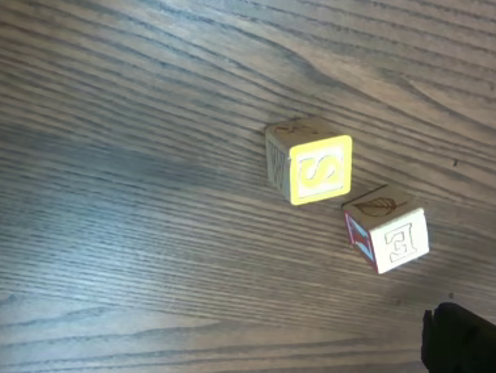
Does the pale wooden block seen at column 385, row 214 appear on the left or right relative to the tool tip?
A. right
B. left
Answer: A. right
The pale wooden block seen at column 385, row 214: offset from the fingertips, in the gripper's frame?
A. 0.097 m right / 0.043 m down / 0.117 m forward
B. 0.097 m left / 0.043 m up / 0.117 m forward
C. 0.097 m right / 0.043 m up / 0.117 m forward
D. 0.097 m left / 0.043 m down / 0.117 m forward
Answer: A. 0.097 m right / 0.043 m down / 0.117 m forward
